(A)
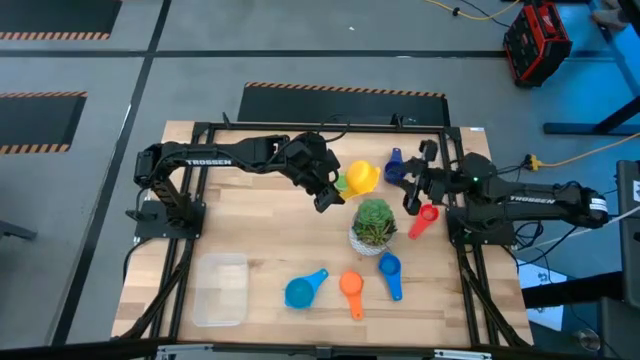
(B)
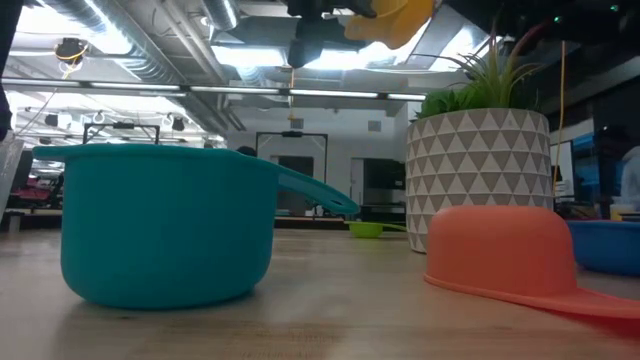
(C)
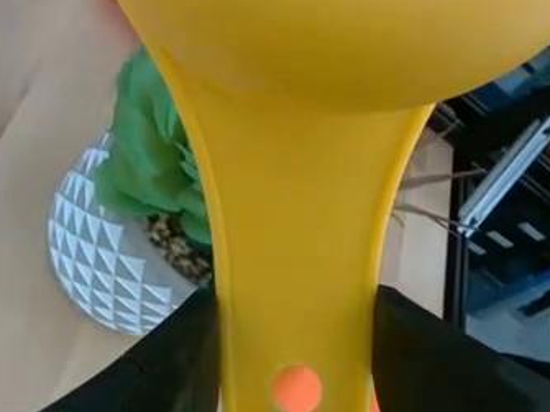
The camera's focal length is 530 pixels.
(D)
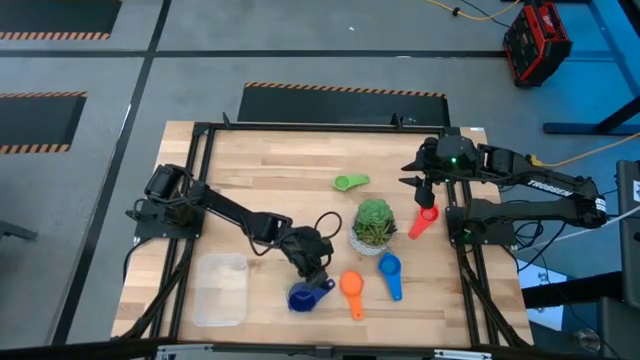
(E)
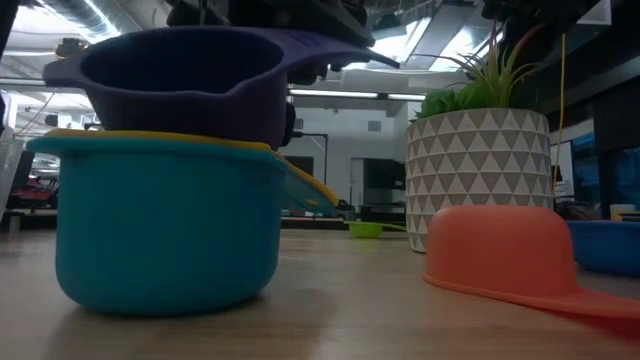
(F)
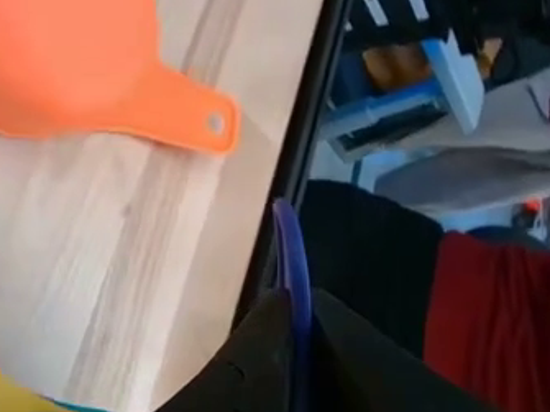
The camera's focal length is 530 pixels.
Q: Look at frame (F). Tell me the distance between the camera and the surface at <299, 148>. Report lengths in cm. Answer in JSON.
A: {"answer_cm": 32.7}
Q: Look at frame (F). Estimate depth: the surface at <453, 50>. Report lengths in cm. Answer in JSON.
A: {"answer_cm": 75.4}
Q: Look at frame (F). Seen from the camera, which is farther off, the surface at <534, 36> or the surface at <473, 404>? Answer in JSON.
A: {"answer": "surface at <534, 36>"}
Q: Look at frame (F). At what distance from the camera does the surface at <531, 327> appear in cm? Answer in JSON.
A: {"answer_cm": 60.4}
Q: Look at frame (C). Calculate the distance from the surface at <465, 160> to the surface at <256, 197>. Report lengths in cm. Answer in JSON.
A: {"answer_cm": 59.3}
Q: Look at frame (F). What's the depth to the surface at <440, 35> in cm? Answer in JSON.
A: {"answer_cm": 59.7}
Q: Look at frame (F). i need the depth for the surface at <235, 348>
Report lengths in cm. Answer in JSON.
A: {"answer_cm": 7.6}
